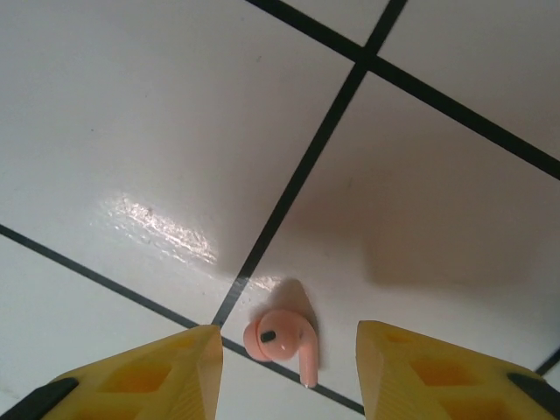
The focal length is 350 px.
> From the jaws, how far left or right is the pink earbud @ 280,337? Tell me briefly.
About 0.002m to the left, I think.
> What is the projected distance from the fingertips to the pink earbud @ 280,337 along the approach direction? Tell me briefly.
0.007m.
